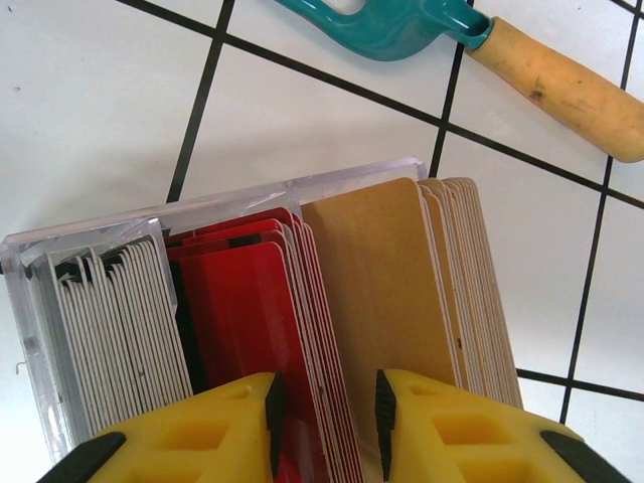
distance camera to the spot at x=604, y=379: 20.2 centimetres
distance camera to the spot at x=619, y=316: 20.6 centimetres
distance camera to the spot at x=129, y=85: 13.8 centimetres
